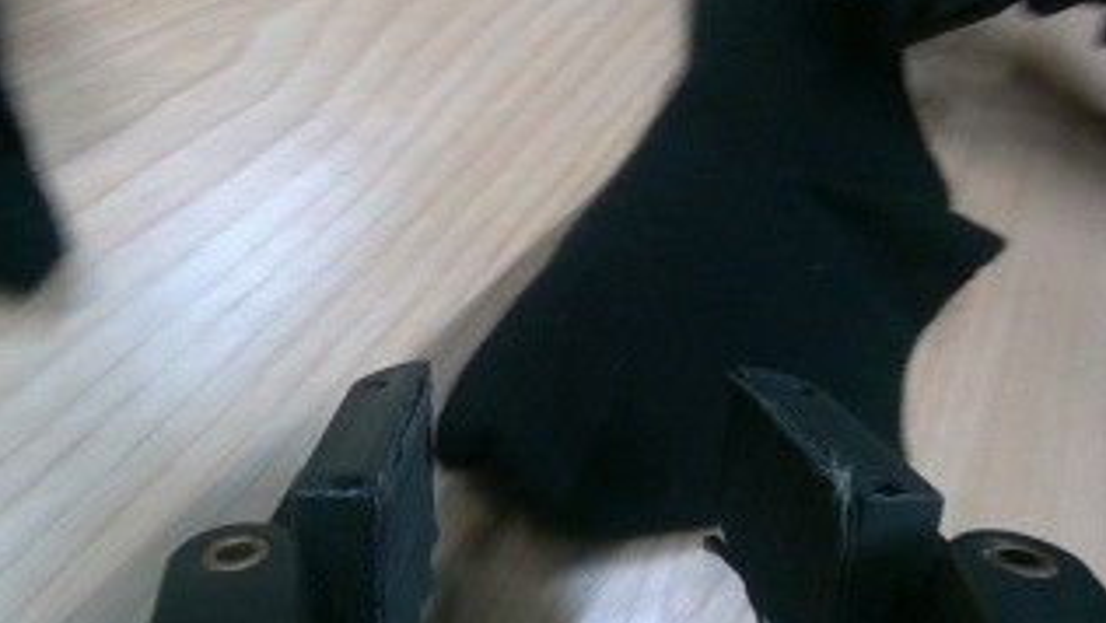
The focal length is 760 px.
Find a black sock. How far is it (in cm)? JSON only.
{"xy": [771, 250], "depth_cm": 17.4}
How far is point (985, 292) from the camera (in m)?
0.202
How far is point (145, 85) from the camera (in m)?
0.140
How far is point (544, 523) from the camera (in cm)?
12.8
